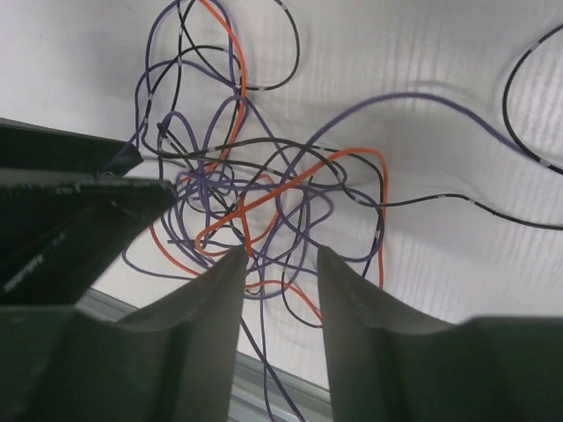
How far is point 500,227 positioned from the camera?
0.147 meters

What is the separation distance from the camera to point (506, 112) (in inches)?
5.16

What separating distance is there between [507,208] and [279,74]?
0.389ft

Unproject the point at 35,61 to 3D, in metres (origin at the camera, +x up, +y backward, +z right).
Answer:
(0.110, -0.241, -0.175)

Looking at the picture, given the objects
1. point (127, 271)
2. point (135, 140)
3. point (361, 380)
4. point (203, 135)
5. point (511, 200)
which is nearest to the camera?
point (361, 380)

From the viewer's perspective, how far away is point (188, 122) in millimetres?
201

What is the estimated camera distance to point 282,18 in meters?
0.156

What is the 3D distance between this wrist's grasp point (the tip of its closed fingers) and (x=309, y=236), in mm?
45

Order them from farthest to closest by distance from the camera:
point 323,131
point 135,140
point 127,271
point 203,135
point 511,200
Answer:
point 127,271, point 135,140, point 203,135, point 323,131, point 511,200

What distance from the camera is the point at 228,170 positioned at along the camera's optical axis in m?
0.200

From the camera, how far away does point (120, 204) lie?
0.139 m

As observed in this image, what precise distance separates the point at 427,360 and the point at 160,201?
0.434ft

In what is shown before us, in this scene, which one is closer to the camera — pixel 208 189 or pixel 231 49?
pixel 231 49

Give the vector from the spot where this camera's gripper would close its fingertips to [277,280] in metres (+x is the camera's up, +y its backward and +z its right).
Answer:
(-0.022, -0.064, -0.002)

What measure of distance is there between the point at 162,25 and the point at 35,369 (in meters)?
0.199

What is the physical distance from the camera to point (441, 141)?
14.5 cm

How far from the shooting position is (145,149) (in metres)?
0.224

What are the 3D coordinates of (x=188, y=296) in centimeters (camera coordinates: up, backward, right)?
(-2.1, -8.9, -2.4)

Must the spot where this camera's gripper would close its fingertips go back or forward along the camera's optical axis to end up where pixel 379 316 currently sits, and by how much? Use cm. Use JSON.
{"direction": "back", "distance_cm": 7.4}

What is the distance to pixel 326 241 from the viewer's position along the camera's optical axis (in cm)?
18.8

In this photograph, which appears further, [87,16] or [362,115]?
[87,16]

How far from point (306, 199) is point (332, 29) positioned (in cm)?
8.1

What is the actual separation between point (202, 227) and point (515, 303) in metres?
0.177

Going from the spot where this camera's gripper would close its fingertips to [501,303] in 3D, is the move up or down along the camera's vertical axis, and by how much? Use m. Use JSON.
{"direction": "down", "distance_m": 0.023}

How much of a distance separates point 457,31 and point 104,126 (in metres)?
0.216

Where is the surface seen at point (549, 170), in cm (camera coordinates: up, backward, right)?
(1.7, -13.2, 10.4)

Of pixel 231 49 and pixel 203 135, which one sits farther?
pixel 203 135
